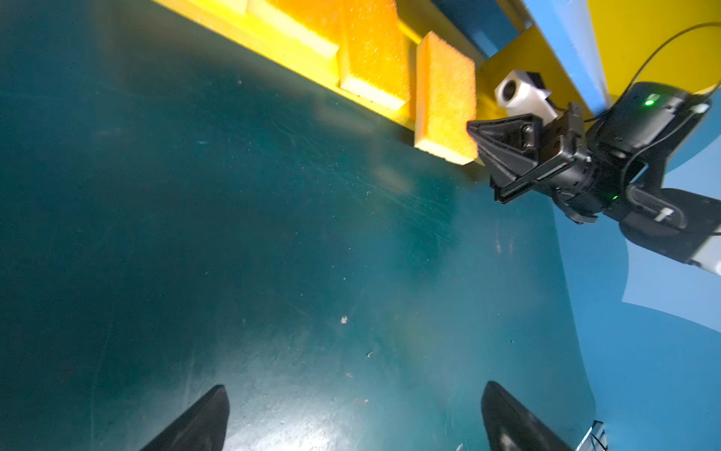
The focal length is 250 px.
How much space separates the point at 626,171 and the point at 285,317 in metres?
0.35

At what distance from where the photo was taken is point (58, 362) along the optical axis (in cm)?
10.9

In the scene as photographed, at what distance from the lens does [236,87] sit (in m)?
0.17

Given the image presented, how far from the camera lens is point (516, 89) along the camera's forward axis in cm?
30.9

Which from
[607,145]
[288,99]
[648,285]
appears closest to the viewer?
[288,99]

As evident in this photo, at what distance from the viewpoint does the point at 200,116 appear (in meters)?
0.16

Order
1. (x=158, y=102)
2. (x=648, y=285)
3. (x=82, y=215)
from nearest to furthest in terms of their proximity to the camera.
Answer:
(x=82, y=215), (x=158, y=102), (x=648, y=285)

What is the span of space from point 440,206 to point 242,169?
0.23m

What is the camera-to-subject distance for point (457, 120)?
26.7 cm

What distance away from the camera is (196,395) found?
13.6 cm

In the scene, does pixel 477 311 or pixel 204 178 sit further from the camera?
pixel 477 311

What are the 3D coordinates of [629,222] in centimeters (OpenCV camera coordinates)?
(27.1, -2.1, 24.9)

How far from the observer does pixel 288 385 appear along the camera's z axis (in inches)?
6.51

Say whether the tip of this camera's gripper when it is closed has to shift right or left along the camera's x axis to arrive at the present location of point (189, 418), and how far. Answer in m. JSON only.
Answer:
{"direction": "left", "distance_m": 0.049}

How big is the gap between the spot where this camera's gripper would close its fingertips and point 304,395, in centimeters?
9.5

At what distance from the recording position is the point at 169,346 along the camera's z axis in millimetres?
132

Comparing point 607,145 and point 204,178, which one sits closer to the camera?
point 204,178

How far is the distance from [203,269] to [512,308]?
1.339 ft

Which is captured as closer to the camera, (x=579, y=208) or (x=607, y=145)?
(x=607, y=145)

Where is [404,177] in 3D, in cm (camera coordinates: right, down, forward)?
(5.3, -6.7, 27.2)

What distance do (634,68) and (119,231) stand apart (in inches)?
20.54

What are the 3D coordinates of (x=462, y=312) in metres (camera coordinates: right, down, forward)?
(0.126, 0.075, 0.298)

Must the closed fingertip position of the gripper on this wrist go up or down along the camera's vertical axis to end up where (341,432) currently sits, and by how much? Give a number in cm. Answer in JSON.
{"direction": "down", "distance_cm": 7.6}

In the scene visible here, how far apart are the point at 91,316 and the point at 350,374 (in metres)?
0.15

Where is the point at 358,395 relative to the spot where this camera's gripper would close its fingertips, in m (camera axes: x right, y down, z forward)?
(0.003, 0.058, 0.102)

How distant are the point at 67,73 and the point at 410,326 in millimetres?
274

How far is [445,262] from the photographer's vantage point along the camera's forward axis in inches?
11.53
